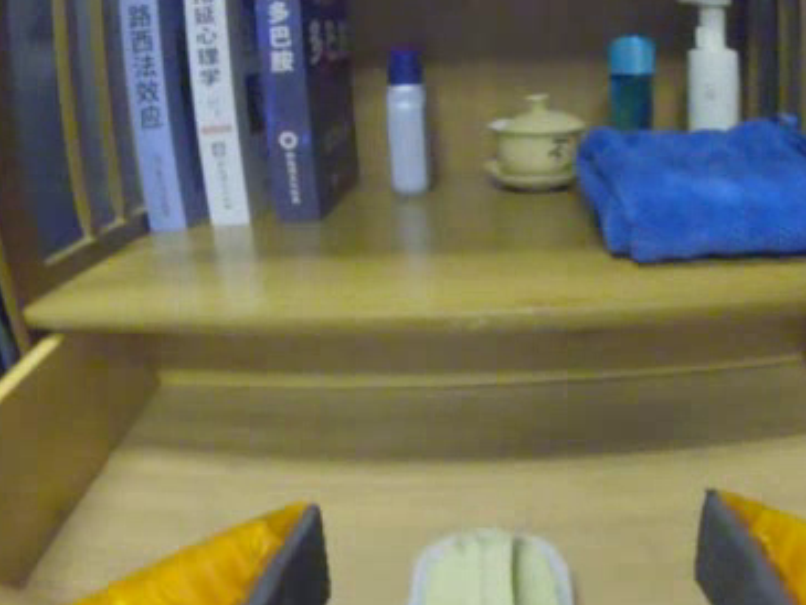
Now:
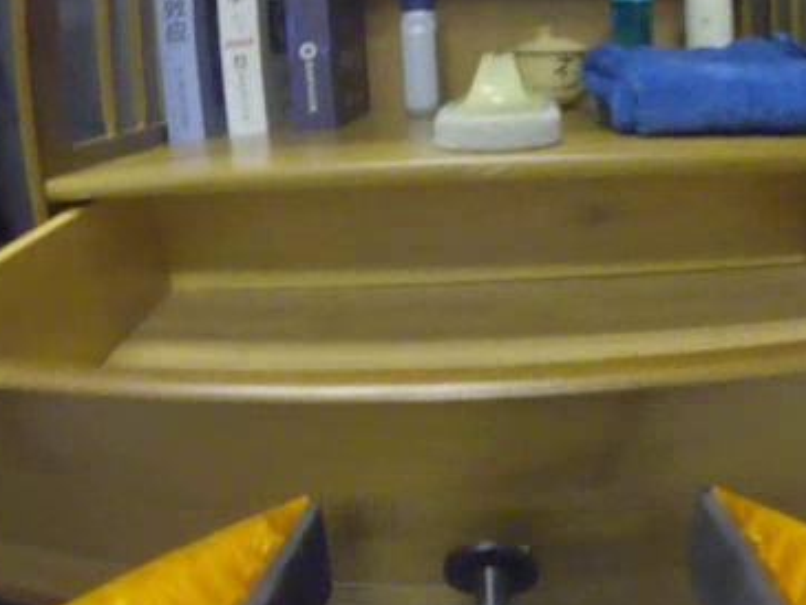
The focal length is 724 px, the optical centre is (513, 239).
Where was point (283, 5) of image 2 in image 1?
[261, 84]
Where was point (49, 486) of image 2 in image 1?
out of view
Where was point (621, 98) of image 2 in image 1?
[614, 222]
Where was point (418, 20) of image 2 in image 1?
[405, 95]
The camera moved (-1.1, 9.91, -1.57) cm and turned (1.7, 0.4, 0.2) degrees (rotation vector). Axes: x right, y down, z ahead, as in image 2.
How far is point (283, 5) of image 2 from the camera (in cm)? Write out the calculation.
Same point in image 1: (261, 84)
Lens distortion: too large to triangulate
Depth ≈ 54.3 cm
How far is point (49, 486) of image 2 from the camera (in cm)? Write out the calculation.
Same point in image 1: out of view, so can't triangulate
Depth ≈ 14.7 cm
